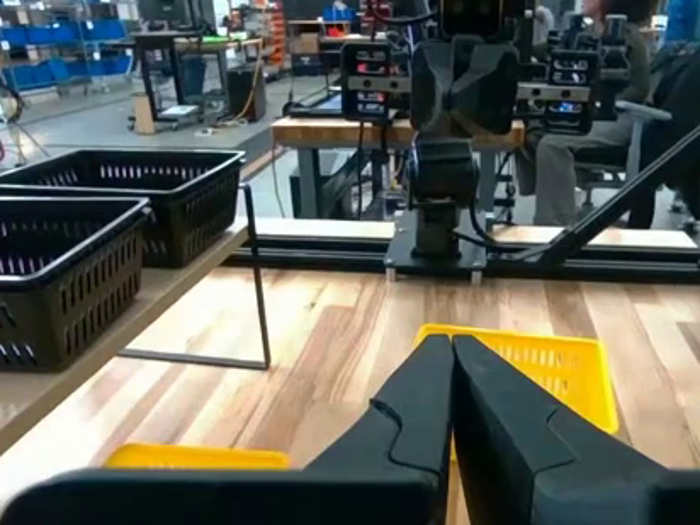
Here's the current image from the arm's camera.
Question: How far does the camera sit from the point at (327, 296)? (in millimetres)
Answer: roughly 680 millimetres

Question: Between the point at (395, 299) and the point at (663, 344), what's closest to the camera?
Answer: the point at (663, 344)

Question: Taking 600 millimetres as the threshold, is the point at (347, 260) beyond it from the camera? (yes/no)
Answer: yes

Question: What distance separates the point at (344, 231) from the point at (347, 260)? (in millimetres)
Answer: roughly 102 millimetres

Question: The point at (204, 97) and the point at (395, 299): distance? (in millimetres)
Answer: roughly 4592 millimetres

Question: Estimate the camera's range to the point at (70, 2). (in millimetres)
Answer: roughly 4528 millimetres

